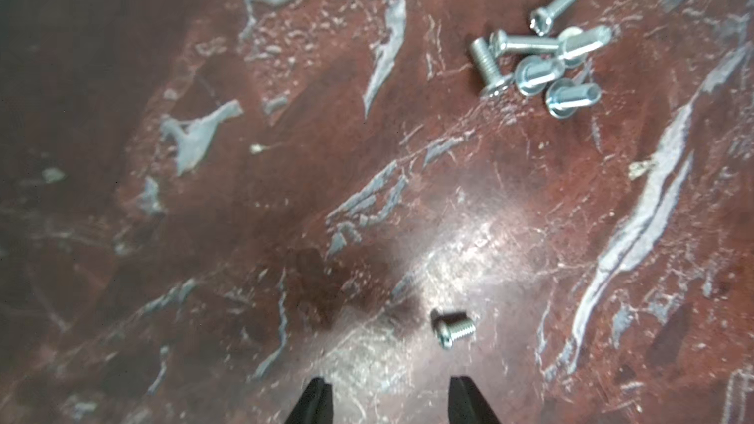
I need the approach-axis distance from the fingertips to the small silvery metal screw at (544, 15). Approx. 2.0 in.
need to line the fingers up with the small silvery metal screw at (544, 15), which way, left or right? Right!
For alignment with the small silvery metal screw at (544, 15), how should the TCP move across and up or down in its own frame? Right: 1.9 in, then up: 3.5 in.
